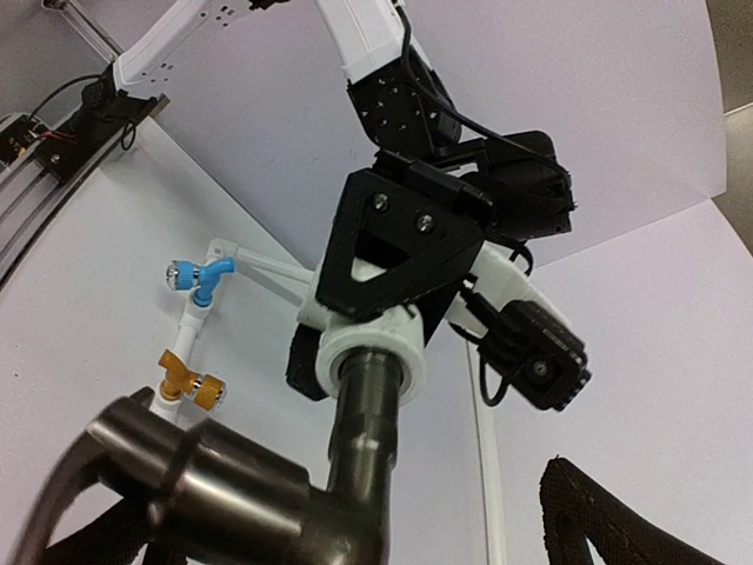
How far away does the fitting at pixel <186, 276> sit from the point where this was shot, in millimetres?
Approx. 471 millimetres
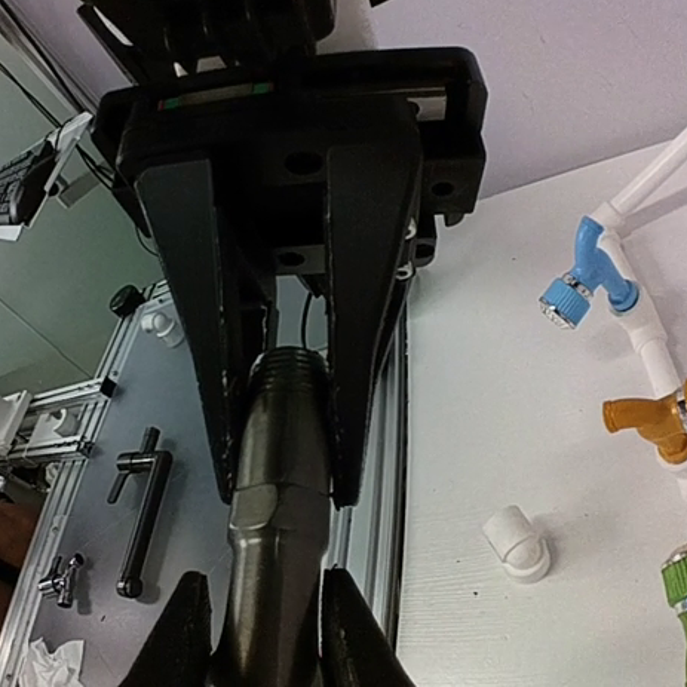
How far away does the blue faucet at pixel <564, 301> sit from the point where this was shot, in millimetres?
Approx. 349 millimetres
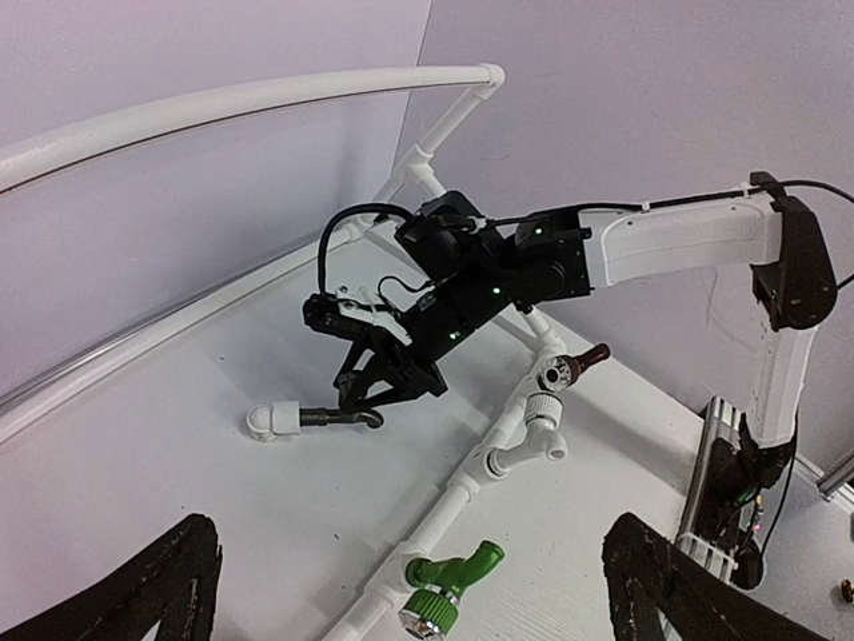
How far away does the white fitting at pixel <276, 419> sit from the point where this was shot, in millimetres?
Approx. 453 millimetres
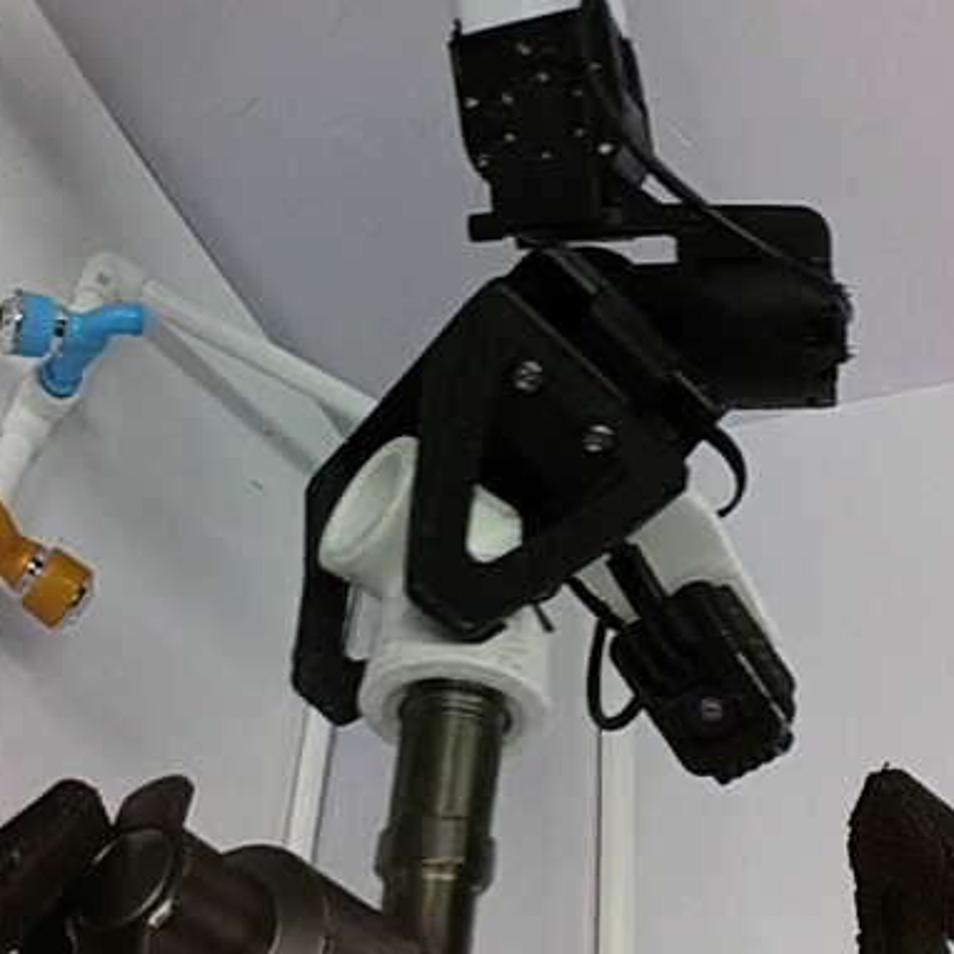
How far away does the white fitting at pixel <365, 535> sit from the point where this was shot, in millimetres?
Approx. 172 millimetres
